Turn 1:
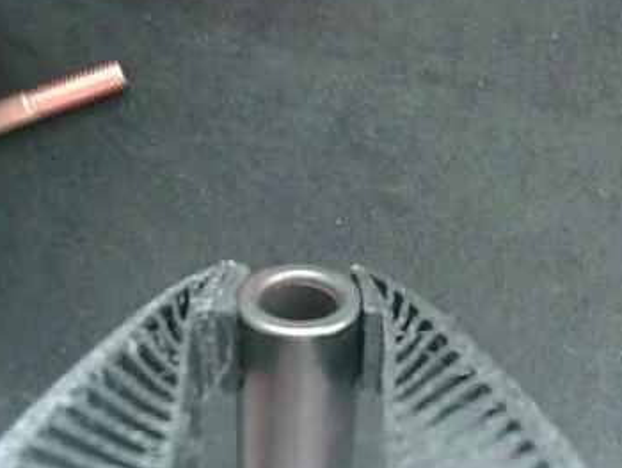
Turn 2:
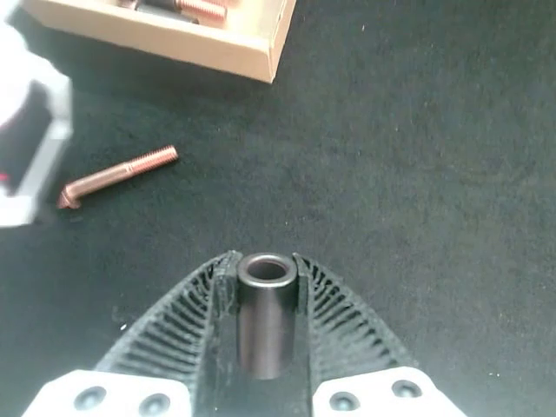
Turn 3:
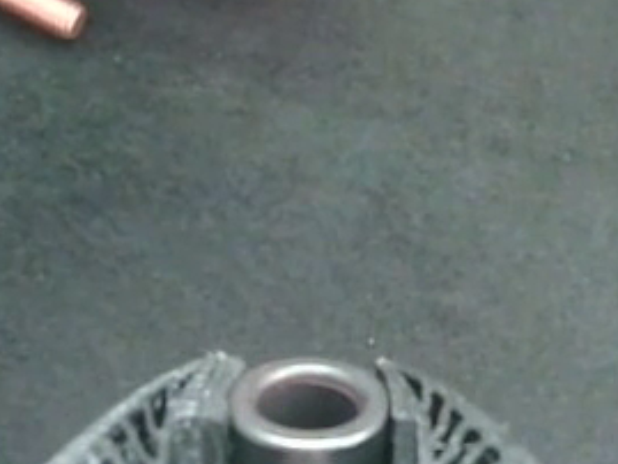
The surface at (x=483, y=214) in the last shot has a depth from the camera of 23.8 cm.
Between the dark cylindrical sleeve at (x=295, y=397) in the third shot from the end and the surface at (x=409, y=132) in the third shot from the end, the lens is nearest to the dark cylindrical sleeve at (x=295, y=397) in the third shot from the end.
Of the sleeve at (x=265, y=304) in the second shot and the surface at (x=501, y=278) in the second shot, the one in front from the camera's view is the sleeve at (x=265, y=304) in the second shot.
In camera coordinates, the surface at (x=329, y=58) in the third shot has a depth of 24.6 cm.
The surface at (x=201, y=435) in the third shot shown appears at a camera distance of 12.0 cm.
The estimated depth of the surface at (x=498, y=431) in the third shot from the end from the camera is 9.5 cm.
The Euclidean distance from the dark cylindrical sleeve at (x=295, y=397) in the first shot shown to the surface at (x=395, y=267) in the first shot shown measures 12.7 cm.
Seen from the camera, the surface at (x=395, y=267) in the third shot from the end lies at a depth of 24.5 cm.
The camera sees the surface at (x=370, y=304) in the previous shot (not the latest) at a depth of 23.4 cm.
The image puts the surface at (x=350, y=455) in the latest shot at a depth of 11.7 cm.
